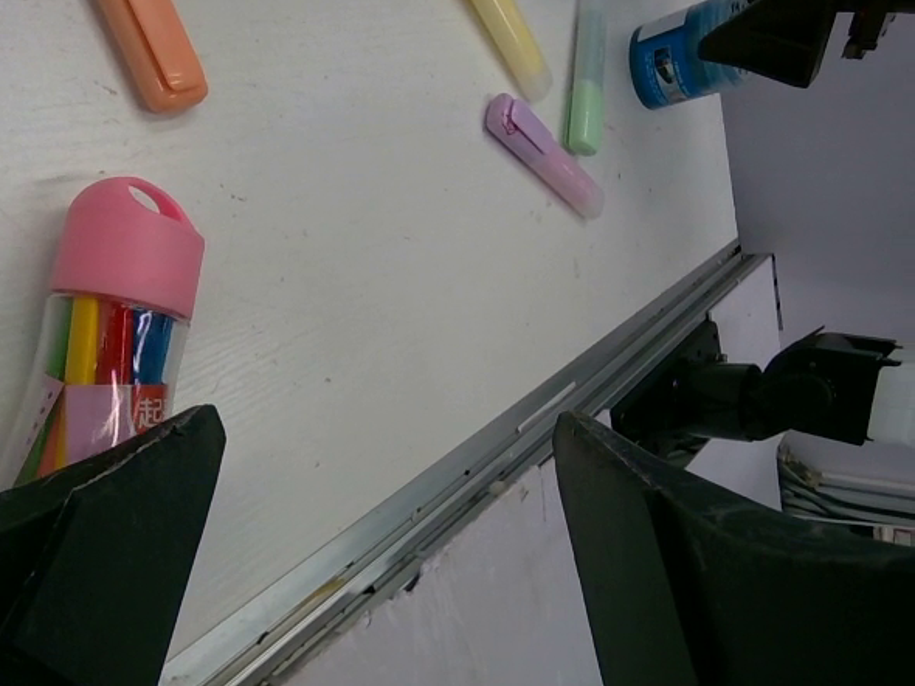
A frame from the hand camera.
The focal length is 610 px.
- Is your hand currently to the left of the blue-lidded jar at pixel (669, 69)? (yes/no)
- yes
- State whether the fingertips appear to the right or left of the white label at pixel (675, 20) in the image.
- left
